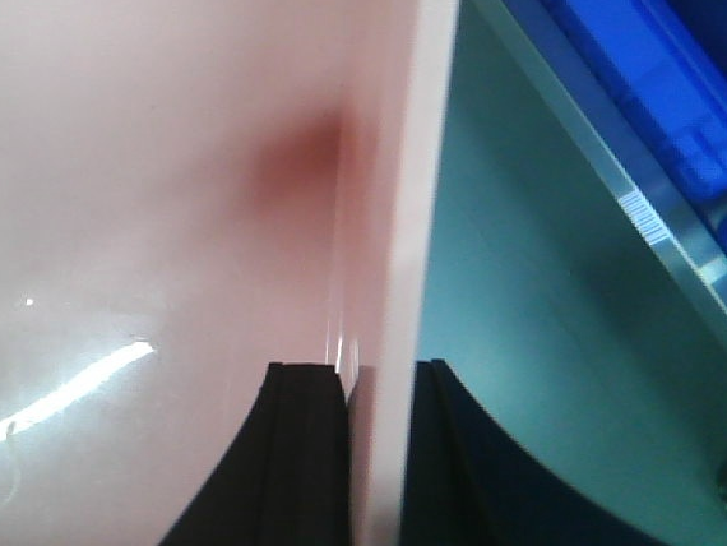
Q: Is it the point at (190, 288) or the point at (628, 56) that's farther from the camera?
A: The point at (628, 56).
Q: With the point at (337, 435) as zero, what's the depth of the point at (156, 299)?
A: The point at (156, 299) sits 10.0 centimeters further back.
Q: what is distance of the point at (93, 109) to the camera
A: The depth is 17.9 centimeters.
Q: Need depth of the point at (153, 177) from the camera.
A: Looks like 18.4 centimeters.
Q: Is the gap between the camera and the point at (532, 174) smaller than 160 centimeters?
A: yes
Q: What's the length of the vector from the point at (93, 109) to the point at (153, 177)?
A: They're about 2.5 centimeters apart.
